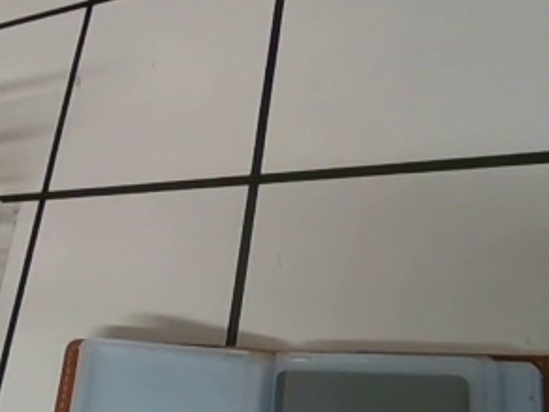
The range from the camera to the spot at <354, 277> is 0.237 meters.
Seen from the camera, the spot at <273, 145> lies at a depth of 0.269 meters.
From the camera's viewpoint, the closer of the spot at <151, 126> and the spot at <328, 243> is the spot at <328, 243>.
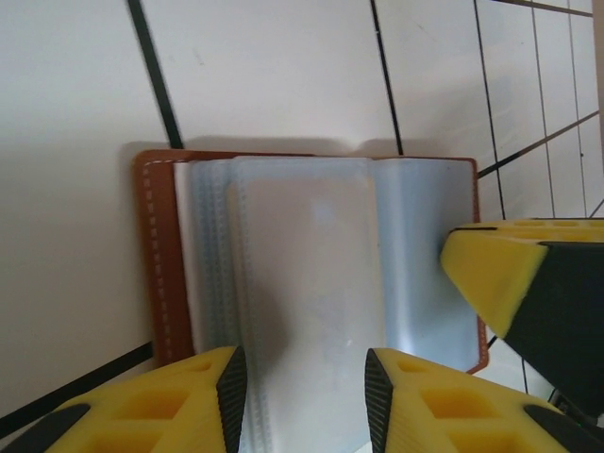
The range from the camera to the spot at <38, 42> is 0.078 meters.
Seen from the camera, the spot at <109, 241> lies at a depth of 0.087 meters.
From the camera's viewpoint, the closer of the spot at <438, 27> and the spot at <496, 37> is the spot at <438, 27>.
